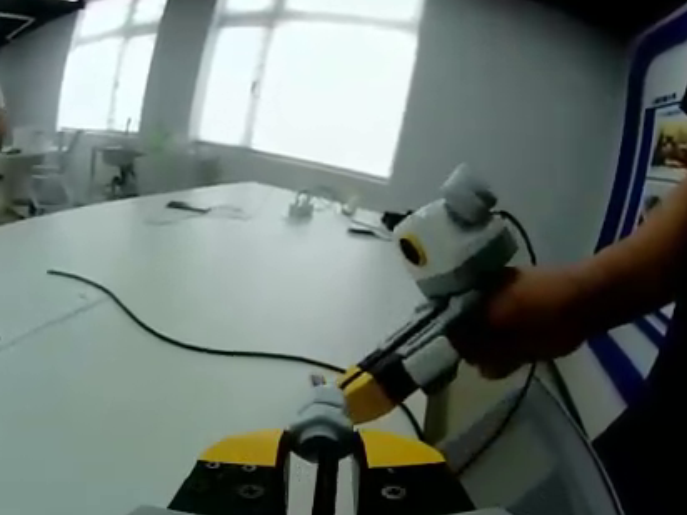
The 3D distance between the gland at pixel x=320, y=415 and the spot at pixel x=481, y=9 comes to 2838 millimeters.
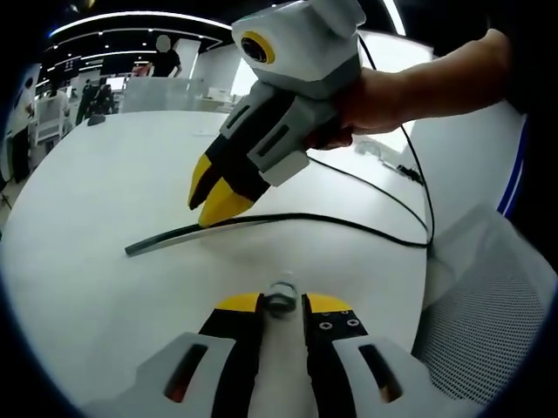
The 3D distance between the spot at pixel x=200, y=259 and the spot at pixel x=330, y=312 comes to 107 millimeters.
